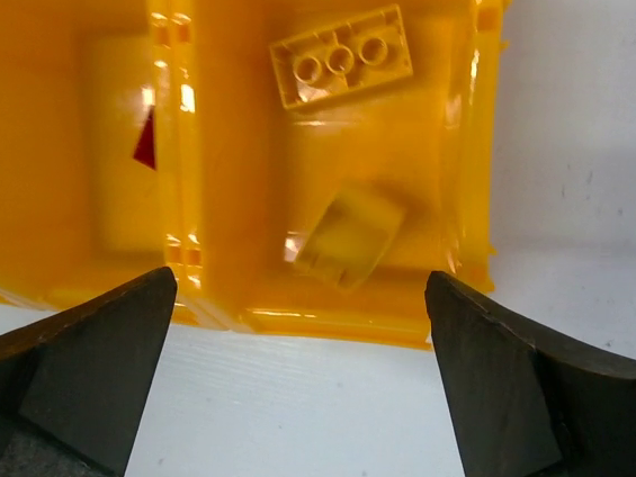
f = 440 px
Query: Of pixel <630, 147> and pixel <207, 62>, which lies nearer to the camera?
A) pixel <630, 147> B) pixel <207, 62>
Result: B)
Query: depth of pixel <247, 90>
A) 1.7 inches B) 0.8 inches C) 8.3 inches D) 3.8 inches
Result: C)
Query: Which of pixel <208, 224> and pixel <235, 254> is the camera farther from?
A) pixel <208, 224> B) pixel <235, 254>
Result: B)
